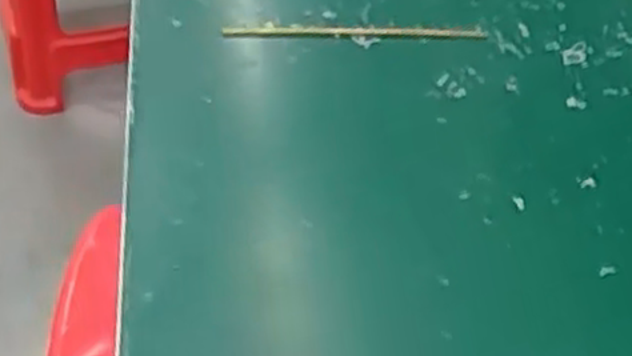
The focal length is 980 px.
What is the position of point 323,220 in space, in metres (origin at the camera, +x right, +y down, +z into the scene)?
(0.003, 0.018, 0.432)

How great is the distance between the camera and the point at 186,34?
0.555m

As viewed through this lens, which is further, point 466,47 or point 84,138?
point 84,138

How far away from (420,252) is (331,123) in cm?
9.0

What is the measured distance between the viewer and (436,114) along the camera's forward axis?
0.499 meters

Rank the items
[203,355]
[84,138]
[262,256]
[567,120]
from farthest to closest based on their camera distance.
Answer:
[84,138]
[567,120]
[262,256]
[203,355]

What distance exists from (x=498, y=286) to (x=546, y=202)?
57 mm

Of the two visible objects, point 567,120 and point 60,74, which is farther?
point 60,74

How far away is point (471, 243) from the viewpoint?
42.6 cm

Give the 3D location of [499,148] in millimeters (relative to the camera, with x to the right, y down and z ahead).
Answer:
(88, -14, 476)

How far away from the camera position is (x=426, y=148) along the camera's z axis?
469 mm

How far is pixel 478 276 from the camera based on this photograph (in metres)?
0.413

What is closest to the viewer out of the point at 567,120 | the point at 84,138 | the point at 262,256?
the point at 262,256

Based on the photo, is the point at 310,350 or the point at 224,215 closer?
the point at 310,350

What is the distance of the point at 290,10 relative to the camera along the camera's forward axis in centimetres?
56.9

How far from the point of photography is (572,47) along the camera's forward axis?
547 mm

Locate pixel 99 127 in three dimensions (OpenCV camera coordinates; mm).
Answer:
(-402, -94, 1801)

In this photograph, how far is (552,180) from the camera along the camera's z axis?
1.489ft

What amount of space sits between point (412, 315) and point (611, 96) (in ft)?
0.616

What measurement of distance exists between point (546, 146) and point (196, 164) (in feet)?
0.549

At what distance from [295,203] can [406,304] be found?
0.071m

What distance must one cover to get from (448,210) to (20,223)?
1.260 meters

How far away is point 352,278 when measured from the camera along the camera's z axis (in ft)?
1.344
